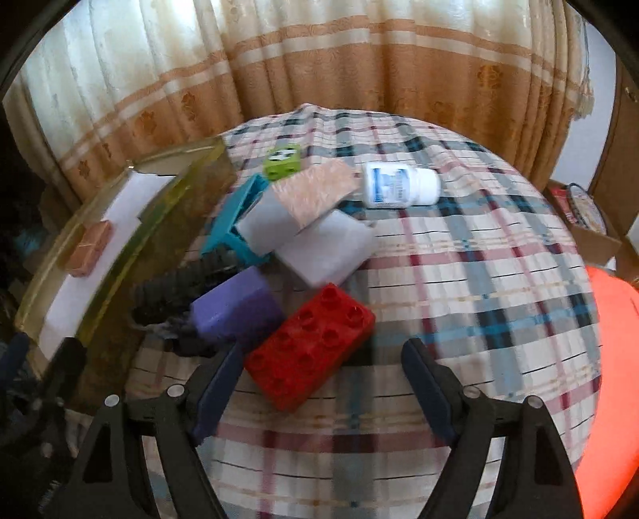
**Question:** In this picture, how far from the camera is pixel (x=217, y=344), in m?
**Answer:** 0.106m or so.

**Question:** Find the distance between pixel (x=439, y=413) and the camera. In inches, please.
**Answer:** 2.6in from the camera.

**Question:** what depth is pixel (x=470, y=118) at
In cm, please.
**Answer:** Approximately 47.7cm.

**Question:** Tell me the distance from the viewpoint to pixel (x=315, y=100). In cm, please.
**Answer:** Somewhere near 44.2cm.

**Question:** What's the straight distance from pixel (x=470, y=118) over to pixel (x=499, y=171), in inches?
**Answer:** Best guess: 18.9in.

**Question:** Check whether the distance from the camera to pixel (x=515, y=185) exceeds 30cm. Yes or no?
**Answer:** no

